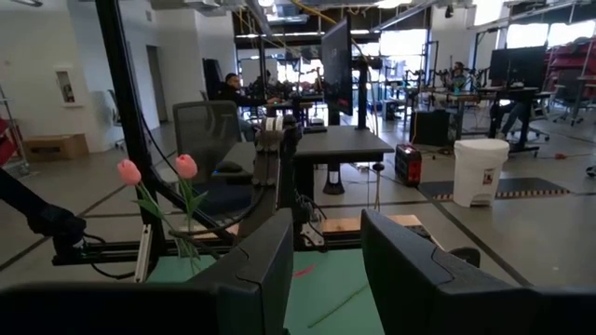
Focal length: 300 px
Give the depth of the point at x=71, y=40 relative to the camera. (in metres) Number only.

4.369

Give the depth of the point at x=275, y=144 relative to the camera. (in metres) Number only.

0.487

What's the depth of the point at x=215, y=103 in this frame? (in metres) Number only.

2.106

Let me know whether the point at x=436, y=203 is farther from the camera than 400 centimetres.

no

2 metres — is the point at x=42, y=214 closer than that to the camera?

yes

